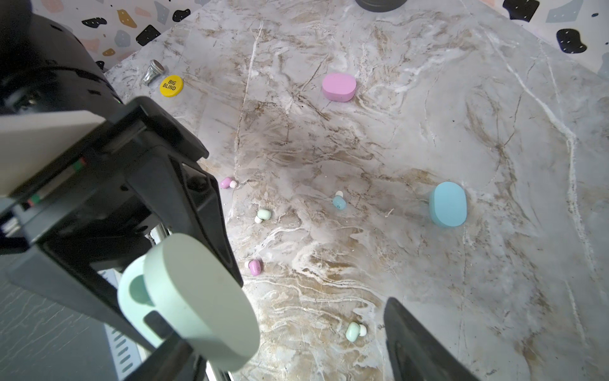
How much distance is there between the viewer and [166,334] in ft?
0.336

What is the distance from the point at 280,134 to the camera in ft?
1.268

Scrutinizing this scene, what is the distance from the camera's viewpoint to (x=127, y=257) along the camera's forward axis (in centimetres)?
13.2

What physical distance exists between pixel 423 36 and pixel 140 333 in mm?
549

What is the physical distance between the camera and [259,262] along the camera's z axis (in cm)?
32.9

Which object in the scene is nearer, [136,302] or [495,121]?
[136,302]

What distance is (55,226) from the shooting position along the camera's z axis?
9.5 cm

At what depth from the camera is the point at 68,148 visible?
0.324 feet

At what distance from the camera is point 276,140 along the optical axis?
385 millimetres

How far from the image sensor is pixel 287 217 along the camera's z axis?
13.47 inches

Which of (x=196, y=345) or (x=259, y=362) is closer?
(x=196, y=345)

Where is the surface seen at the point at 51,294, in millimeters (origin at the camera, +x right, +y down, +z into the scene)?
(-114, 45, 97)

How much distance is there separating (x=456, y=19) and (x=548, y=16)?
0.463 feet

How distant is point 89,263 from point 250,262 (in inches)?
8.85

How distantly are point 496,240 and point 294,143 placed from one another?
0.326m

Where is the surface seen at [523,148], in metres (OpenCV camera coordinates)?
(0.338, -0.058, 0.322)

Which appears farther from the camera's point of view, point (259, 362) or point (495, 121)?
point (495, 121)

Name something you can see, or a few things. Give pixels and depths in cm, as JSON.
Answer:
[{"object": "closed pink case", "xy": [340, 87], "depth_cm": 36.9}, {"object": "closed blue case", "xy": [448, 204], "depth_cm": 29.1}, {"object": "marble tabletop", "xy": [429, 116], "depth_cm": 35.8}]
